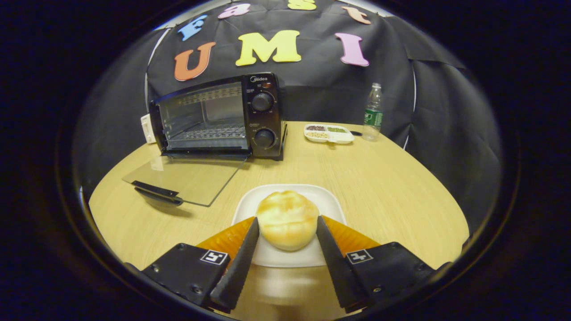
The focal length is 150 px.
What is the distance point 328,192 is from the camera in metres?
0.206

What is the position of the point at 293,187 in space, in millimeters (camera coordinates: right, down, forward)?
(12, 44, 220)

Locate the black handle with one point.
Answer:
[155, 193]

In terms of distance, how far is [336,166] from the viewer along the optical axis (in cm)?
28.1

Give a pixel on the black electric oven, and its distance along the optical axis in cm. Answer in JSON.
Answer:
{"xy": [218, 118], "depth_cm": 46.4}

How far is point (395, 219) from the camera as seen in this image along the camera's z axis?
146 millimetres

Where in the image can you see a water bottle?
(372, 114)

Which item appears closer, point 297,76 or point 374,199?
point 374,199

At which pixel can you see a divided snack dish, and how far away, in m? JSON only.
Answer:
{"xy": [329, 133], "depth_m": 0.421}

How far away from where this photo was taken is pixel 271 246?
5.06 inches

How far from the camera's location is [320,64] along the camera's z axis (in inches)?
21.38

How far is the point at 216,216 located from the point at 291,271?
0.132 metres

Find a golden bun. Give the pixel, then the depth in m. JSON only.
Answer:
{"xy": [287, 213], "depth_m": 0.133}

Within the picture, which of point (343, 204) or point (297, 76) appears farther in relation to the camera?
point (297, 76)

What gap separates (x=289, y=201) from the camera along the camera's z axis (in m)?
0.146

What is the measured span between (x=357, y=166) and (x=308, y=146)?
0.143 m

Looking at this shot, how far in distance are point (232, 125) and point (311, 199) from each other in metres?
0.372

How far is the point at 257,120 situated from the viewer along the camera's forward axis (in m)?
0.245

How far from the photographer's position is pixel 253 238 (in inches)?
4.44

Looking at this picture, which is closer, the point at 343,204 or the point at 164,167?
the point at 343,204

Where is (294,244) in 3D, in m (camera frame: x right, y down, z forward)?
(0.008, 0.087, 0.114)

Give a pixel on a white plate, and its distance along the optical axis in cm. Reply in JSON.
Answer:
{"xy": [332, 200], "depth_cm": 19.2}

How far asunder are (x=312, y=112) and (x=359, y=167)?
503mm
